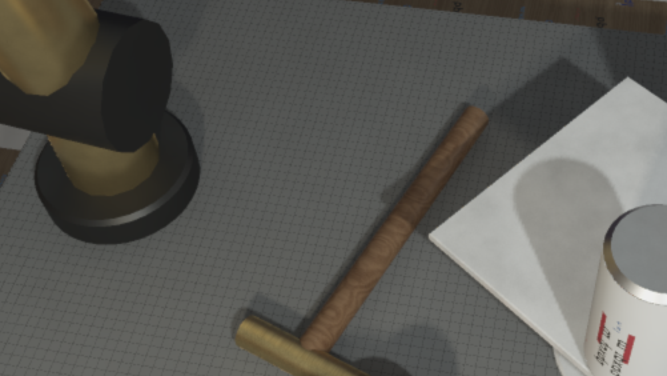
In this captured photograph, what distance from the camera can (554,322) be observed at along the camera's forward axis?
2.140ft

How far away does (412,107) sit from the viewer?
3.099 feet

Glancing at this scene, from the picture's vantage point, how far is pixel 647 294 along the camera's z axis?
0.521 meters

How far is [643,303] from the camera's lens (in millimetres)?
524

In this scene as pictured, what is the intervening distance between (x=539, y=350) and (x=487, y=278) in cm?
13.3

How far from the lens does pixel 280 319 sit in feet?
2.698

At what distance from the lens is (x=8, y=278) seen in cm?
87.6

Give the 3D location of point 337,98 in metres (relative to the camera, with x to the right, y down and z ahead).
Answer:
(0.004, -0.085, 0.961)

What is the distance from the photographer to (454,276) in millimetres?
828

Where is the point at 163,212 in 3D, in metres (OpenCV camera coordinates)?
(-0.143, 0.021, 0.873)

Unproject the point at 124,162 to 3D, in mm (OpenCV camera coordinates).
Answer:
(-170, -21, 849)

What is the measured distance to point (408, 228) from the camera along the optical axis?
33.00 inches

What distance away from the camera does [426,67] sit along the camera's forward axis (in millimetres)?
974
